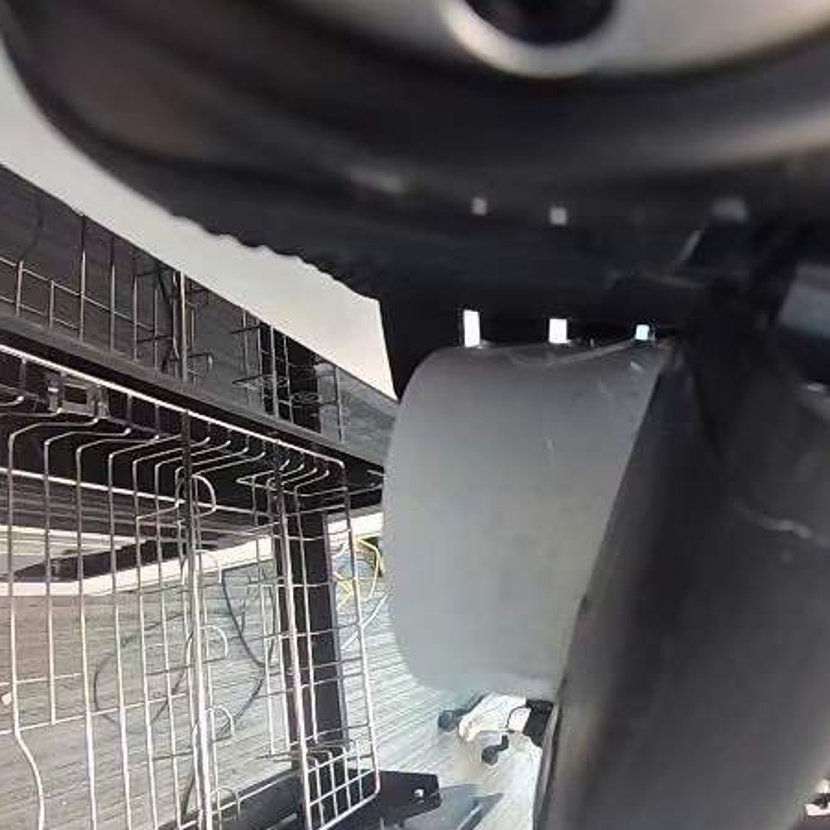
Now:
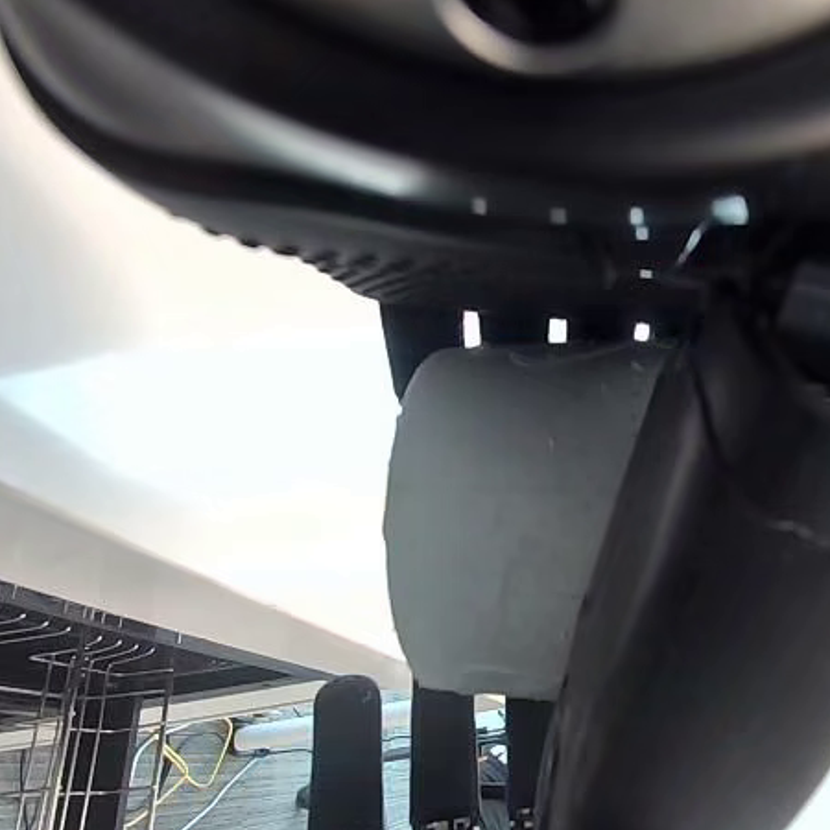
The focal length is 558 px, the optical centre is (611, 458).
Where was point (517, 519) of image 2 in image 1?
moved
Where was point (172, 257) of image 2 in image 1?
hidden
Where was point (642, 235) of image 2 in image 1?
on the gripper
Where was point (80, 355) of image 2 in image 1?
hidden
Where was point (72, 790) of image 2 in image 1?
[294, 584]
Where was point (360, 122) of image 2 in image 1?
on the gripper
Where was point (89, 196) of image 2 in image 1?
out of view
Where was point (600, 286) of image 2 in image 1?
on the gripper
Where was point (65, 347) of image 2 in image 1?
hidden
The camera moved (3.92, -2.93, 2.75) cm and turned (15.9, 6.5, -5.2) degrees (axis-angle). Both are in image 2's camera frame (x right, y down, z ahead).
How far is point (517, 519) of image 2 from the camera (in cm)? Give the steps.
Match in image 1: it moved, so can't triangulate
Depth by eye: about 7.8 cm
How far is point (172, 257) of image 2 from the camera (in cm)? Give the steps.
Match in image 1: hidden, so can't triangulate
Depth by eye: about 14.1 cm
